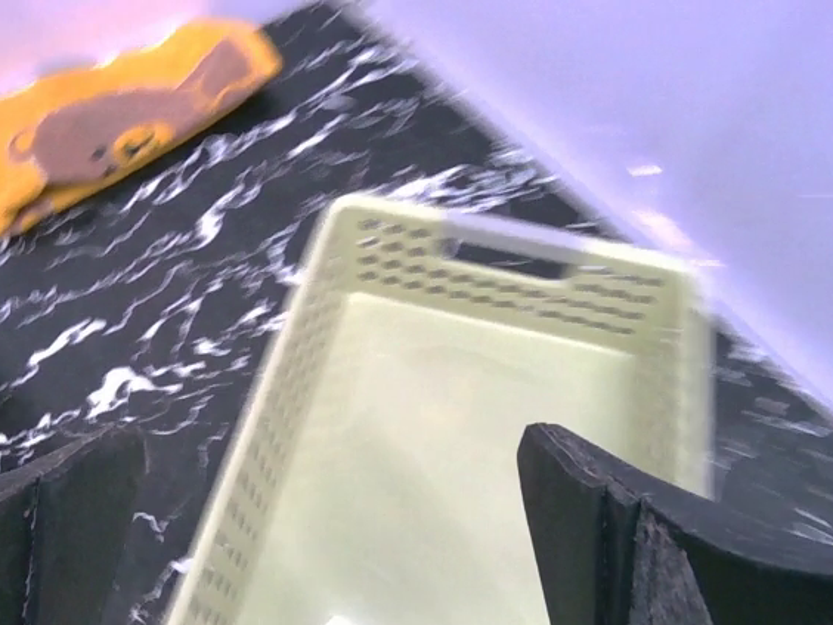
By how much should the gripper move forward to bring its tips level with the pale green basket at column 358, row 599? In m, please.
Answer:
0.039 m
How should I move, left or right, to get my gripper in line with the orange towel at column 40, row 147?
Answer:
left
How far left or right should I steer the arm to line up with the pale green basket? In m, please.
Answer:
right by 0.005 m
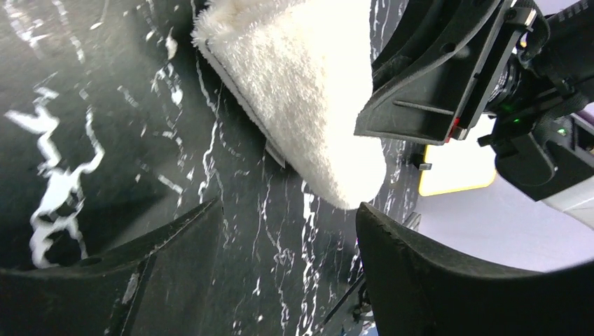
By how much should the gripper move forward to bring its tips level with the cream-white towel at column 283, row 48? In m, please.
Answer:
0.048 m
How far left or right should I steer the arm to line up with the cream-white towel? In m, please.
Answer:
left by 0.002 m
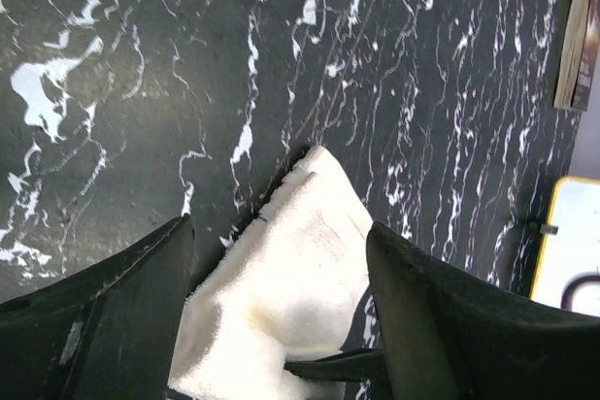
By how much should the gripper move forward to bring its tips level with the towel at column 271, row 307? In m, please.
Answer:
0.035 m
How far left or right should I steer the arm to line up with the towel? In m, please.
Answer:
left by 0.006 m
